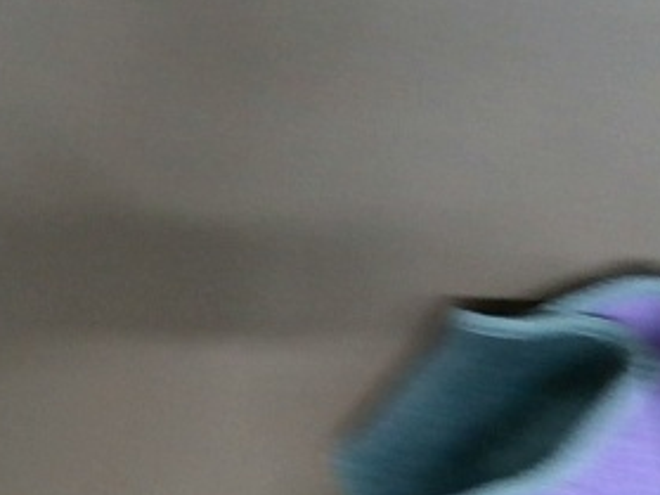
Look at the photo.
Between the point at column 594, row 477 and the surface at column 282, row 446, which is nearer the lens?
The point at column 594, row 477.
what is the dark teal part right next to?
a light purple part
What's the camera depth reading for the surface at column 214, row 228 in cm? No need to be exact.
25 cm.
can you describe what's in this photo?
most of the view is a plain grey-brown surface with a soft shadow band across it. in the lower right corner there's part of a teal and purple item with pale blue edges, which looks like it could be fabric. it's cut off by the frame, so it's hard to say exactly what it is.
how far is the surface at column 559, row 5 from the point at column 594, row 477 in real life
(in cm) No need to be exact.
12 cm.
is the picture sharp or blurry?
blurry
